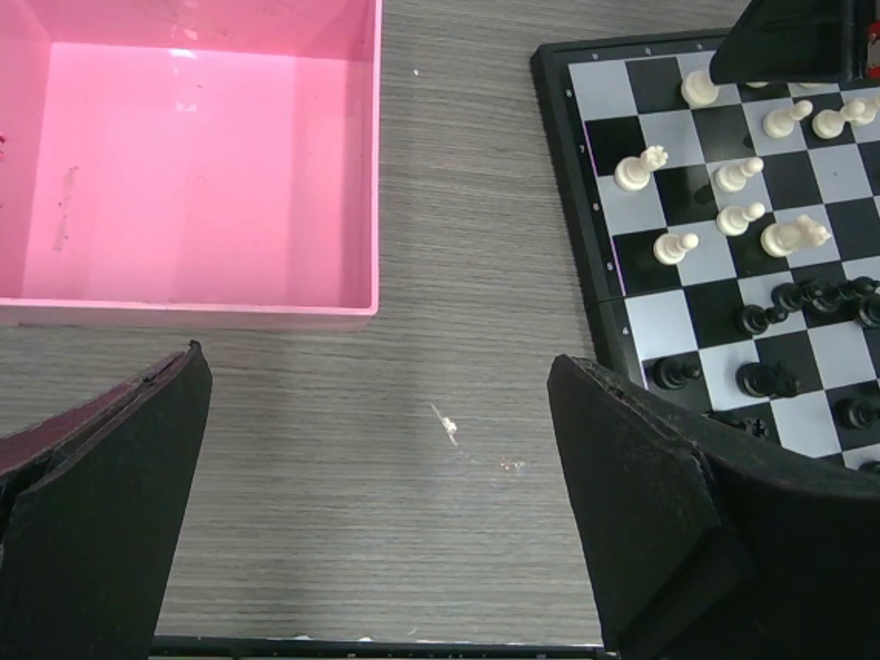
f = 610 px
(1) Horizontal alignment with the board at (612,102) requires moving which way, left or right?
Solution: Right
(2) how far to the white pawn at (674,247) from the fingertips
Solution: 21.1 centimetres
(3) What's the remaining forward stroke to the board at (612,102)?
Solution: 20.1 centimetres
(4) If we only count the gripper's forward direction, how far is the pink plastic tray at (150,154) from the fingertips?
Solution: 16.4 centimetres
